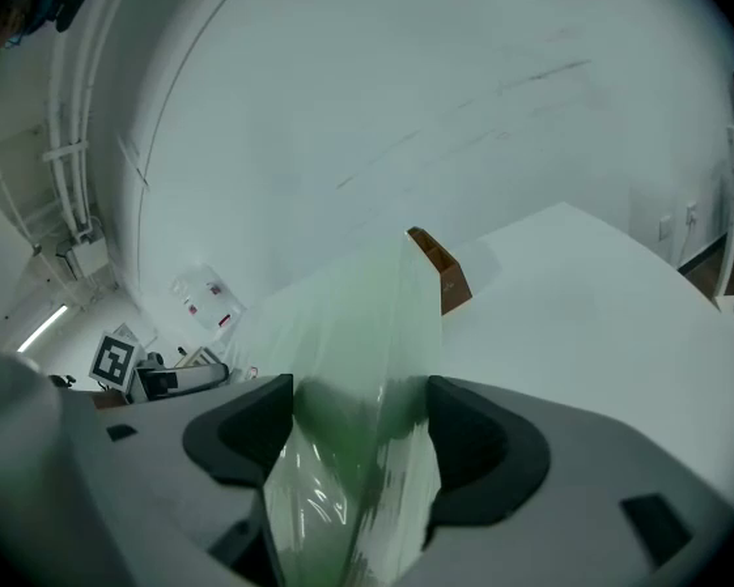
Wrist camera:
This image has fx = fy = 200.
- closer one (pixel x=410, y=158, pixel x=274, y=212): pixel x=410, y=158
- camera distance pixel x=433, y=225 minus pixel x=455, y=162: 140mm
- camera depth of pixel x=421, y=175: 560mm
- est. distance pixel x=474, y=114 to pixel x=421, y=175: 251mm
- spatial distance pixel x=455, y=162 to pixel x=433, y=225: 220mm
- farther from lens, pixel x=474, y=114 or pixel x=216, y=183: pixel x=216, y=183
- line length pixel x=216, y=183 to pixel x=274, y=212: 373mm
